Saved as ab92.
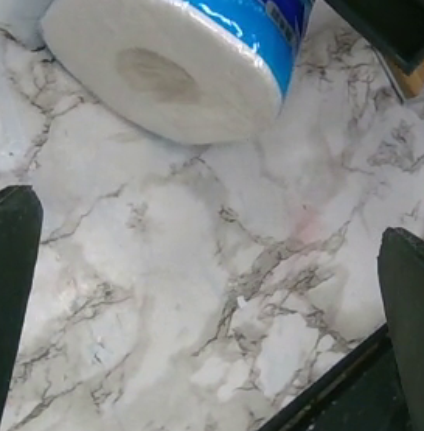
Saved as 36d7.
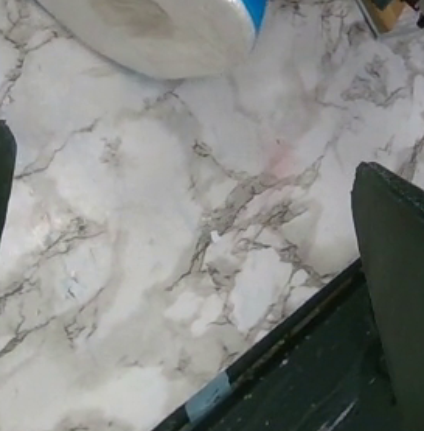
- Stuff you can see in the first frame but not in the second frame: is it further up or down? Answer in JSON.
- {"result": "up"}
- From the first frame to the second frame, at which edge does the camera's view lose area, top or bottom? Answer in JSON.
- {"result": "top"}
